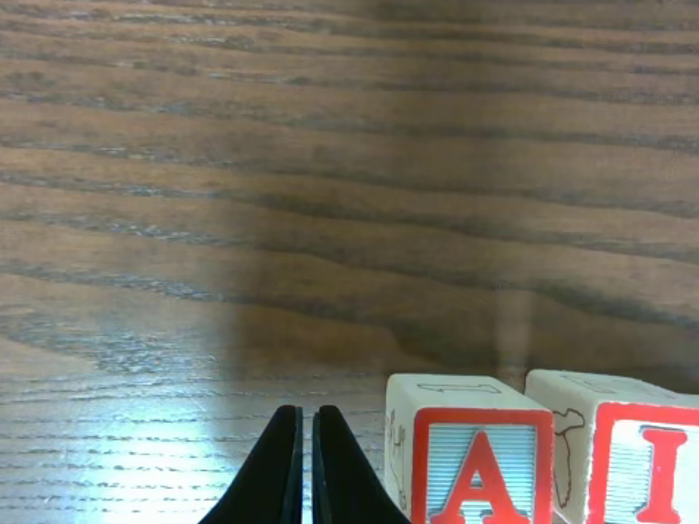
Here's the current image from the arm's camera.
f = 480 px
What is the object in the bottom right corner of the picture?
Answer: It is a toy block with a red letter I on it.
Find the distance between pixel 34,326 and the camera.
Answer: 0.117m
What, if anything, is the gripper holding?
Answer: Nothing
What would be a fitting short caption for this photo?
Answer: Letter blocks on a wooden table
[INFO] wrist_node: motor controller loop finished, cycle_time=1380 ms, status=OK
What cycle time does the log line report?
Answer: 1380 ms
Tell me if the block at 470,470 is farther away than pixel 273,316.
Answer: No
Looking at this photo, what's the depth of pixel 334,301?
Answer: 0.127m
